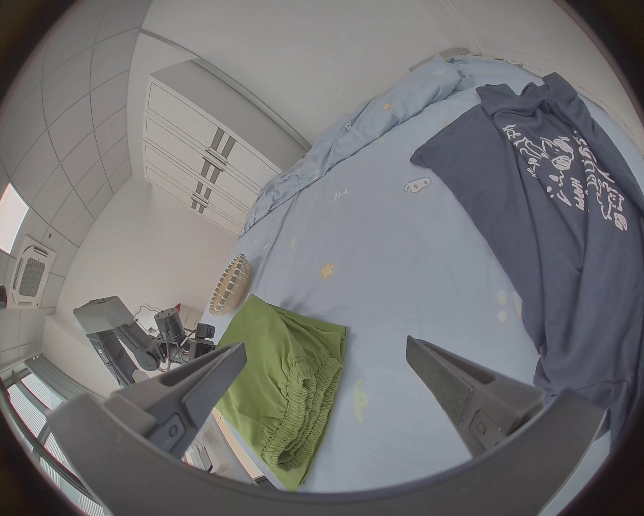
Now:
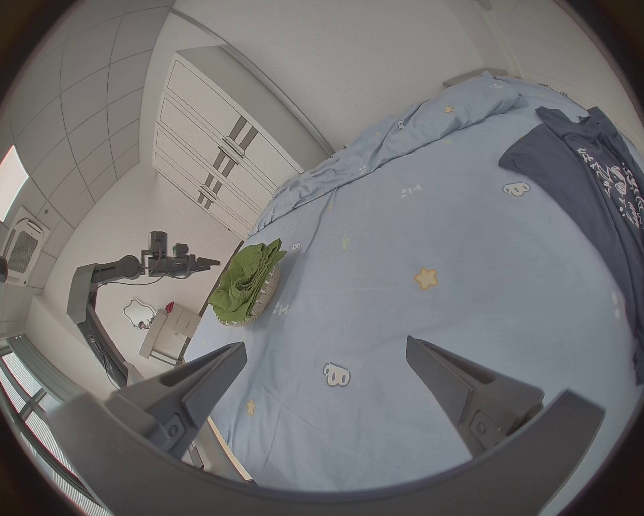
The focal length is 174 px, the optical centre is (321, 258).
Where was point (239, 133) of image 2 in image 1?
[219, 143]
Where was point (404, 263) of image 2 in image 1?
[318, 259]
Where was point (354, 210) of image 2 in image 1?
[303, 213]
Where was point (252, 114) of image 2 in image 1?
[228, 124]
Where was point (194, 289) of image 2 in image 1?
[197, 289]
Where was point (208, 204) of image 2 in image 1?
[201, 209]
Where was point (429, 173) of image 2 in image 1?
[357, 176]
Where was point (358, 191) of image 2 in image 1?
[310, 196]
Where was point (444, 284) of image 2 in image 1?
[336, 275]
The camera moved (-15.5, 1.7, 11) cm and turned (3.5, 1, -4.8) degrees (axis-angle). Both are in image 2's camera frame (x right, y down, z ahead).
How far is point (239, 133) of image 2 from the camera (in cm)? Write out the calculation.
Match in image 1: (219, 143)
Lens distortion: too large to triangulate
Depth by eye ≈ 110.3 cm
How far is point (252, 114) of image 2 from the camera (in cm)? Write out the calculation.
Match in image 1: (228, 124)
Lens distortion: too large to triangulate
Depth by eye ≈ 98.9 cm
